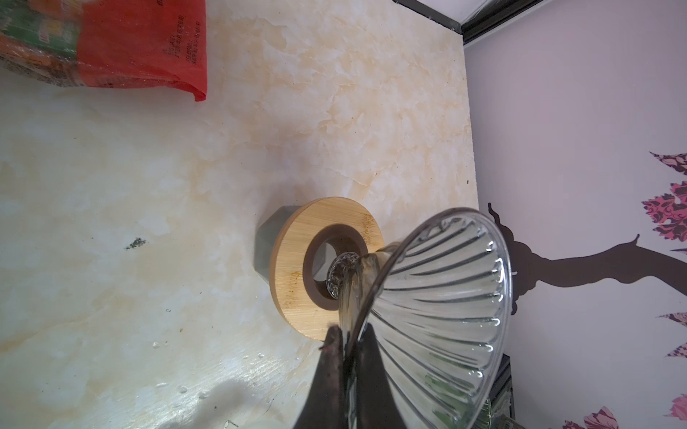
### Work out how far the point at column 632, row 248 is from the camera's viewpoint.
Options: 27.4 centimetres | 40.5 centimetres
40.5 centimetres

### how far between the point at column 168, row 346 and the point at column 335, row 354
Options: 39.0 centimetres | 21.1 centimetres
21.1 centimetres

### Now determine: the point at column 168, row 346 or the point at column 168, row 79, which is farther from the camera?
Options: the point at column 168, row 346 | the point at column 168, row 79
the point at column 168, row 346

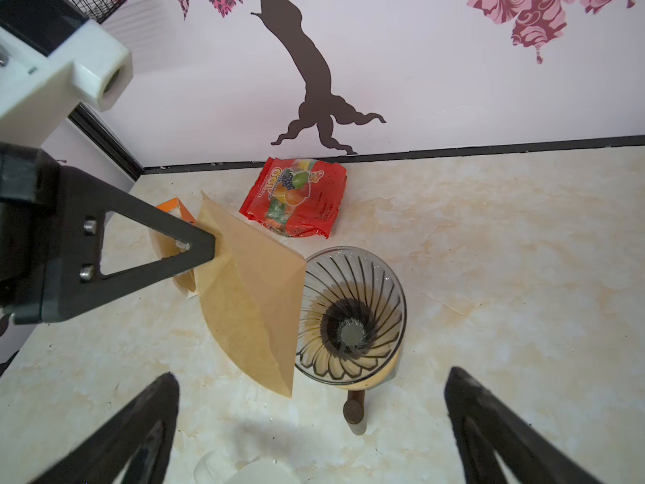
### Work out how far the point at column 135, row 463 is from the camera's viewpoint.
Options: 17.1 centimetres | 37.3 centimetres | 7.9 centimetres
7.9 centimetres

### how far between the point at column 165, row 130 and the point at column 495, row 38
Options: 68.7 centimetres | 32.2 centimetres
68.7 centimetres

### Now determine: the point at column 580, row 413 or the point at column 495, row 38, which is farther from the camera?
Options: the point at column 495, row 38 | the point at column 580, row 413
the point at column 495, row 38

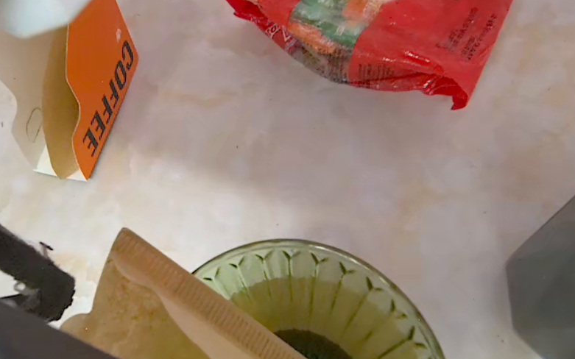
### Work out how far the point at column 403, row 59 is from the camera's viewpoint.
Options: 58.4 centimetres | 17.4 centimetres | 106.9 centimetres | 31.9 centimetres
31.9 centimetres

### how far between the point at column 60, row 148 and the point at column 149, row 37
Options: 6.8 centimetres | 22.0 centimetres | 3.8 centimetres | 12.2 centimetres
12.2 centimetres

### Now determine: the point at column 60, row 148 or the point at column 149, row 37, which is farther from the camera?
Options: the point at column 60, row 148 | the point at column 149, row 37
the point at column 149, row 37

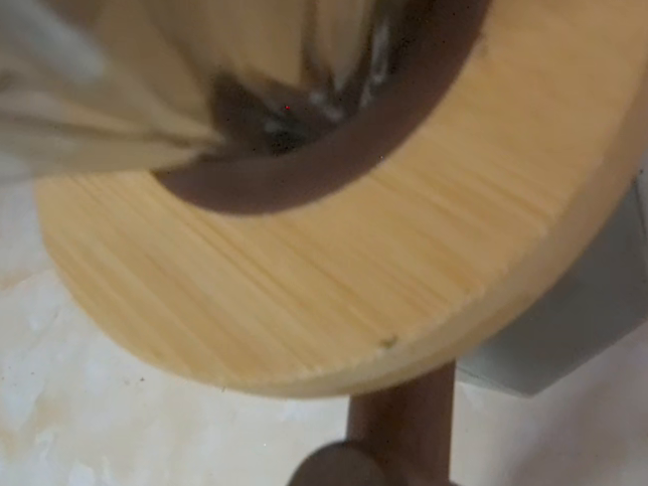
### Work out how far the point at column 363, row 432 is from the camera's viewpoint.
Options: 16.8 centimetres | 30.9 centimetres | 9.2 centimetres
9.2 centimetres

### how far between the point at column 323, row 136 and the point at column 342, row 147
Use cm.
0.3 centimetres

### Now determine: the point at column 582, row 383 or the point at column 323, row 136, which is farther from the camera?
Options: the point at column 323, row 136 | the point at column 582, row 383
the point at column 582, row 383

